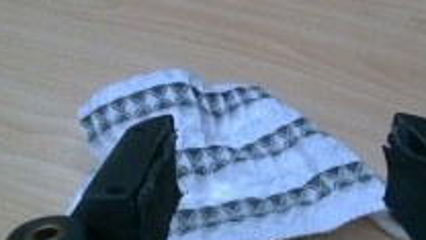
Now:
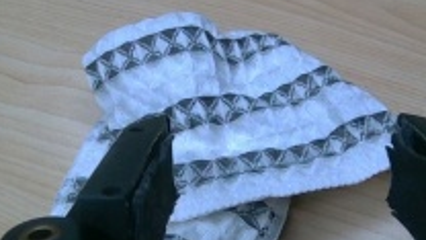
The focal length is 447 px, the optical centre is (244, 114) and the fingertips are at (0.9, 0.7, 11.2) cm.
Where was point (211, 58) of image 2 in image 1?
[197, 112]
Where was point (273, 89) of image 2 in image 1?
[255, 140]
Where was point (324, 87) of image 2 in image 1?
[302, 138]
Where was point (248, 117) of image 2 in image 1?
[231, 168]
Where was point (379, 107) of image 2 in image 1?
[353, 157]
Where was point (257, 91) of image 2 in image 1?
[239, 142]
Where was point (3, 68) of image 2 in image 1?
[2, 118]
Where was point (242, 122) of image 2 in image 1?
[225, 172]
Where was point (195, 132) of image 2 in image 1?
[182, 182]
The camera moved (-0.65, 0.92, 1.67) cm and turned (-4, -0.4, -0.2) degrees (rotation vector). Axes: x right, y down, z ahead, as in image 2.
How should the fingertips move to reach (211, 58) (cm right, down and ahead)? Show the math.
Same point in image 1: (197, 112)
Lens distortion: small
Corrected for the turn = (197, 112) rotated by (4, 0.4, 0.2) degrees = (200, 81)
Shift in y = 81 - 58 = 23 px
Pixels from centre = 81 - 114 = -33 px
Depth = (focal length × move down - pixels from centre × move ahead) / shift = (447 × 0.92 - (-33) × 1.67) / 23 = (411.24 - (-55.11)) / 23 = 466.35 / 23 = 20.3 cm
Right of the camera = (x - centre x) × depth / focal length = (211 - 244) × 20.3 / 447 = -1.5 cm
Down from the camera = (y - centre y) × depth / focal length = (58 - 114) × 20.3 / 447 = -2.5 cm
From the fingertips = (right, down, depth) - fingertips = (-1.5, -2.5, 20.3) - (0.9, 0.7, 11.2) = (-2.4, -3.2, 9.1) cm
Would the fingertips close on that exact spot? no
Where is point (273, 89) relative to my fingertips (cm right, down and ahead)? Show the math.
Same point in image 1: (255, 140)
Lens distortion: small
Corrected for the turn = (255, 140) rotated by (4, 0.4, 0.2) degrees = (258, 109)
Shift in y = 109 - 89 = 20 px
Pixels from centre = 109 - 114 = -5 px
Depth = (focal length × move down - pixels from centre × move ahead) / shift = (447 × 0.92 - (-5) × 1.67) / 20 = (411.24 - (-8.35)) / 20 = 419.59 / 20 = 21.0 cm
Right of the camera = (x - centre x) × depth / focal length = (273 - 244) × 21.0 / 447 = 1.4 cm
Down from the camera = (y - centre y) × depth / focal length = (89 - 114) × 21.0 / 447 = -1.2 cm
From the fingertips = (right, down, depth) - fingertips = (1.4, -1.2, 21.0) - (0.9, 0.7, 11.2) = (0.5, -1.9, 9.8) cm
Would the fingertips close on that exact spot? no
